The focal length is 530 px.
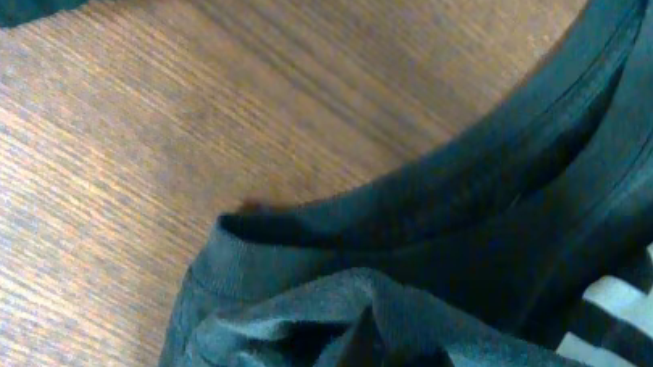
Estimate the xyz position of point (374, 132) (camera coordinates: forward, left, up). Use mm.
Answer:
(197, -19, 19)

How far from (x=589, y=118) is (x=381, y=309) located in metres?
0.163

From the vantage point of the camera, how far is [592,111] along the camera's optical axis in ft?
0.681

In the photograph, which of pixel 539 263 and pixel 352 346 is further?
pixel 539 263

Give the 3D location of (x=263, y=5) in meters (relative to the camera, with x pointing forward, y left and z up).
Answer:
(0.184, 0.021, 0.062)

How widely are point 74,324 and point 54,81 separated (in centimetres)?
8.1

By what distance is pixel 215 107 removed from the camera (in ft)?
0.613

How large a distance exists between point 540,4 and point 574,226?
0.094m

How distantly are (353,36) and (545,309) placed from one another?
13.8 cm

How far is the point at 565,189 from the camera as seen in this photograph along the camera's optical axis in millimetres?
208

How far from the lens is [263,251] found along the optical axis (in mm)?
193

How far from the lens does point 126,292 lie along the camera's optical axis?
0.193 metres

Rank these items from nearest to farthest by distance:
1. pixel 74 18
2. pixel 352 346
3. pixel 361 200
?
pixel 352 346
pixel 74 18
pixel 361 200

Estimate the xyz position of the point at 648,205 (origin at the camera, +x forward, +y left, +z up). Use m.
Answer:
(0.214, -0.142, -0.010)

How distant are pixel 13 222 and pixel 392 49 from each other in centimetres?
13.9

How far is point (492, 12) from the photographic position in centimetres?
19.6

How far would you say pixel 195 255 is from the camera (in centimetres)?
19.4

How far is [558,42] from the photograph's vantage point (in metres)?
0.202

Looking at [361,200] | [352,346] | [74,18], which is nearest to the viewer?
[352,346]

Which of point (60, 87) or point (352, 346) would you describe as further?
point (60, 87)

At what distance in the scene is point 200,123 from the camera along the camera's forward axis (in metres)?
0.187

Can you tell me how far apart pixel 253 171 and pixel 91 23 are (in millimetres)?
71
